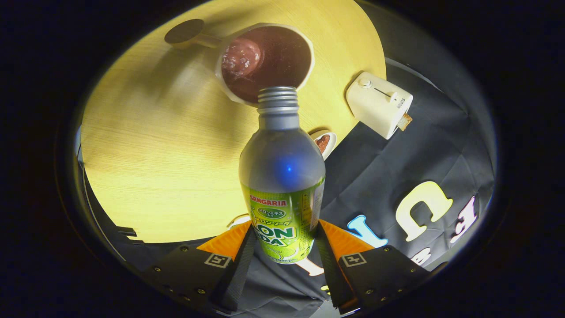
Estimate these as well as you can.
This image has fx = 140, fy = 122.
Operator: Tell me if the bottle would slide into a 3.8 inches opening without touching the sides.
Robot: yes
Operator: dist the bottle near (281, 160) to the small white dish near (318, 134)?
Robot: 14.2 inches
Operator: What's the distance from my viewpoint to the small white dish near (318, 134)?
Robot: 16.3 inches
